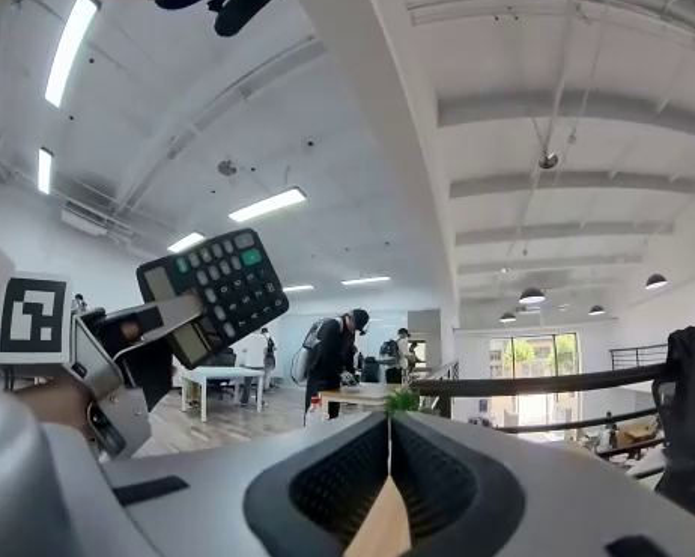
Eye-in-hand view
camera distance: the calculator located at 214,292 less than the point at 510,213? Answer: Yes
